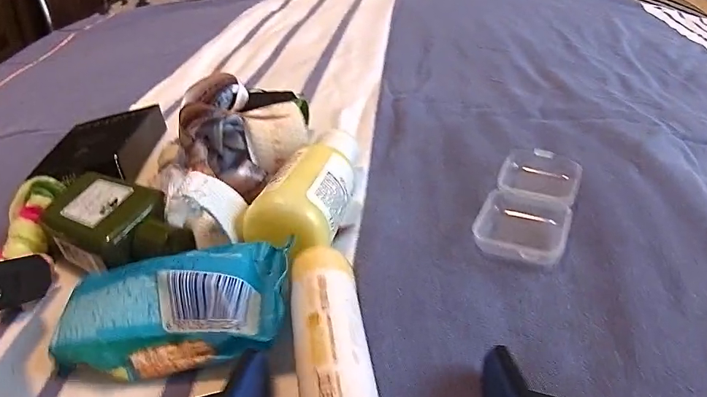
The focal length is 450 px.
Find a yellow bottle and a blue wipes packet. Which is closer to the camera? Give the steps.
Yellow bottle: at (307, 199), depth: about 15.0 cm
Blue wipes packet: at (168, 309), depth: about 12.4 cm
Depths: 12.4 < 15.0
Answer: blue wipes packet
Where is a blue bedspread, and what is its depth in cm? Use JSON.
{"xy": [665, 133], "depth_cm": 23.4}
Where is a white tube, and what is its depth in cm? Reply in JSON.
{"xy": [336, 352], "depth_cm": 10.9}
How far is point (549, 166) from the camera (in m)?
0.202
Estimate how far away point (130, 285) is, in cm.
12.7
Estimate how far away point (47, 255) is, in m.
0.172
